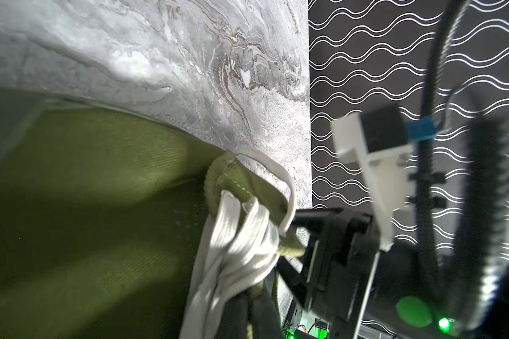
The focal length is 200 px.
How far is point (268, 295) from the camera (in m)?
0.08
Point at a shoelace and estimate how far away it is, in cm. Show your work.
Position in the image: (236, 257)
Opposite edges: (199, 247), (268, 273)
Apparent span = sqrt((268 - 199)**2 + (273 - 247)**2) = 74 px
True span ~ 3.1 cm
Distance = focal length * true span / apparent span = 200 * 3.1 / 74 = 8.4 cm
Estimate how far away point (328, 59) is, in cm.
48.6
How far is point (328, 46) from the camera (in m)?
0.48
